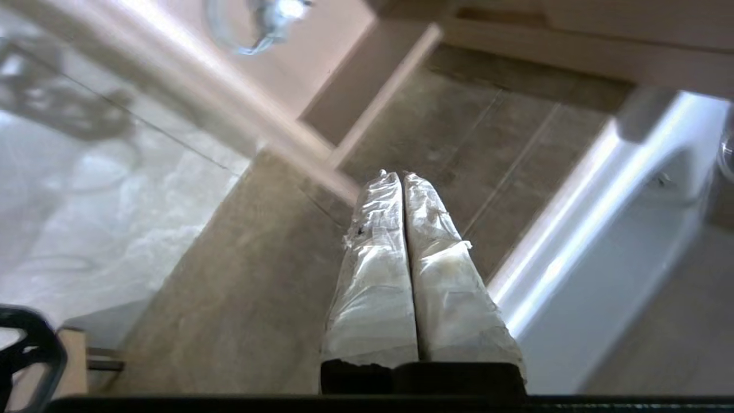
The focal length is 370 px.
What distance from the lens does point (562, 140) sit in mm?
435

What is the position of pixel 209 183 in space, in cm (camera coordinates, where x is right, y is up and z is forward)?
(-34.1, 5.4, 80.1)

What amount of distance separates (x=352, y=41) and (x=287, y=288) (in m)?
0.398

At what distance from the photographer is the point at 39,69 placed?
569mm

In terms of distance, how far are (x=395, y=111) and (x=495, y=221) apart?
28.2 cm

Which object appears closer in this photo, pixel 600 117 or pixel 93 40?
pixel 600 117

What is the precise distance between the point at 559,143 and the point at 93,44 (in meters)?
0.708

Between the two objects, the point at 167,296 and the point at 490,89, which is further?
the point at 167,296

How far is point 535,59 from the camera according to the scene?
0.481 m

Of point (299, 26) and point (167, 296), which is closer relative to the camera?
point (299, 26)

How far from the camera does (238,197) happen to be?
0.816 metres

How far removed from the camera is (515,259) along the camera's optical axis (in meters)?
0.419

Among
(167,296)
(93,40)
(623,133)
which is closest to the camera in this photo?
(623,133)

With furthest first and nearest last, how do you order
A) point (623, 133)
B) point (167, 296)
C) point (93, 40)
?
1. point (167, 296)
2. point (93, 40)
3. point (623, 133)

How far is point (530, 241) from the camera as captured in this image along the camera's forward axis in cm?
41.7

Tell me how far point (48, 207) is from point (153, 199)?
16.4 centimetres

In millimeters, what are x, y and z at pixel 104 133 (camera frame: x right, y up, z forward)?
(-466, 134, 655)

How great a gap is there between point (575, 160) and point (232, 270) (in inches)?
23.97

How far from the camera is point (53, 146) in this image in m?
0.623

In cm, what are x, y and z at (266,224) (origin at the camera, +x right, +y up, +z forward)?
(-19.5, -3.0, 71.8)

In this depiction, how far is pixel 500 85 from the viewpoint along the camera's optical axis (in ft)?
1.709

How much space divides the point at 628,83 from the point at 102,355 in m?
1.084

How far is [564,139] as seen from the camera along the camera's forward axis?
435mm
